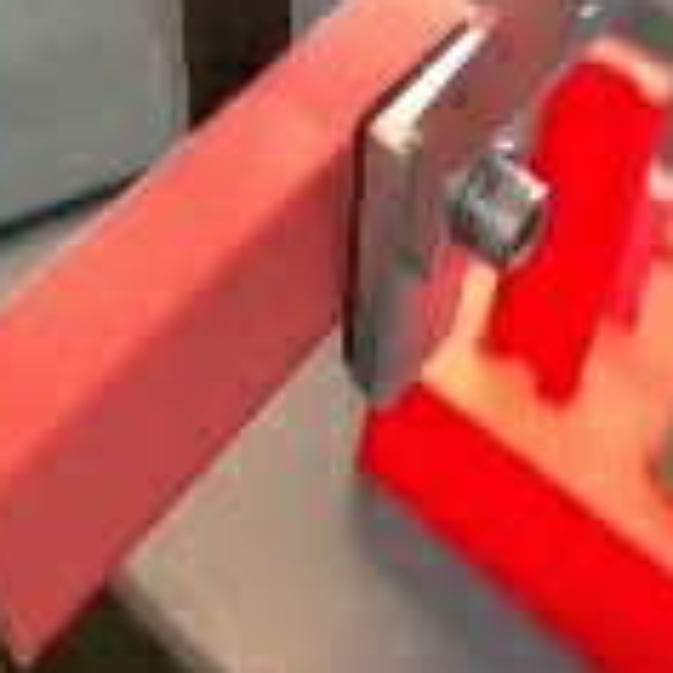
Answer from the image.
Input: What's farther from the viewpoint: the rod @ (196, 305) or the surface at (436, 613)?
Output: surface at (436, 613)
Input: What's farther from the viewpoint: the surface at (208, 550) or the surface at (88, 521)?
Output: surface at (208, 550)
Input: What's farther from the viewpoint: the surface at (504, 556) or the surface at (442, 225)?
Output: surface at (504, 556)
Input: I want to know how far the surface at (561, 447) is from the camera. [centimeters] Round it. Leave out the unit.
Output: 35
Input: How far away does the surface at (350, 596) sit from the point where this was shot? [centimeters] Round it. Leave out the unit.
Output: 35
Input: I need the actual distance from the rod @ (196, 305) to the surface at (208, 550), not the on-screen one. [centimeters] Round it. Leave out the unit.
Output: 24
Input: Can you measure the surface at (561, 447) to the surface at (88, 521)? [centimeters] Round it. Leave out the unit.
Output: 26
